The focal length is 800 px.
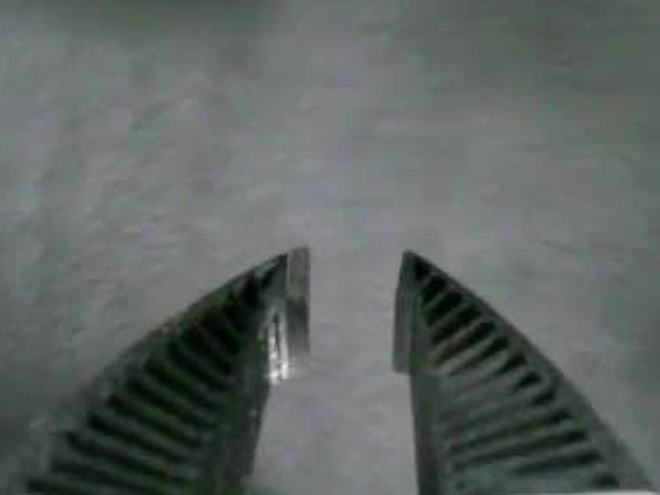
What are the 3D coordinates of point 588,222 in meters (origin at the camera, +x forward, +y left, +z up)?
(0.177, -0.058, 0.006)

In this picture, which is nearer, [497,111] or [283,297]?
[283,297]

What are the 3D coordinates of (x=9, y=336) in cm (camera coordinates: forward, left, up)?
(19.4, 7.5, -2.1)

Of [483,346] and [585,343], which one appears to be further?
[585,343]

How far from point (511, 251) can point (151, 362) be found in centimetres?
10.2

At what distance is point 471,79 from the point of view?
0.163 m

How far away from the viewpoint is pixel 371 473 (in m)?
0.209

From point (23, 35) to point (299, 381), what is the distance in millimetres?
100

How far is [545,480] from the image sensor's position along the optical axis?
86 mm

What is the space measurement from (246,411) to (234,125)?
7.7 cm

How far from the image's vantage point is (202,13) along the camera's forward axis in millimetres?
158

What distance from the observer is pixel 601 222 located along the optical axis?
17.7 cm

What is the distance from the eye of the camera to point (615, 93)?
0.163 m

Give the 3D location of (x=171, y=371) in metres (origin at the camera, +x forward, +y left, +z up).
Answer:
(0.101, 0.019, -0.015)

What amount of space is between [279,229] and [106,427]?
0.302ft

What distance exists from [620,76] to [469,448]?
0.102 m

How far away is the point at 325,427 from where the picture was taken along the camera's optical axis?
8.02 inches

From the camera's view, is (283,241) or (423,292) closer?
(423,292)

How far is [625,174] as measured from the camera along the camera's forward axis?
0.563 ft

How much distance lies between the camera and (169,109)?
16.8 centimetres

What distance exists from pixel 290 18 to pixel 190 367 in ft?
0.272
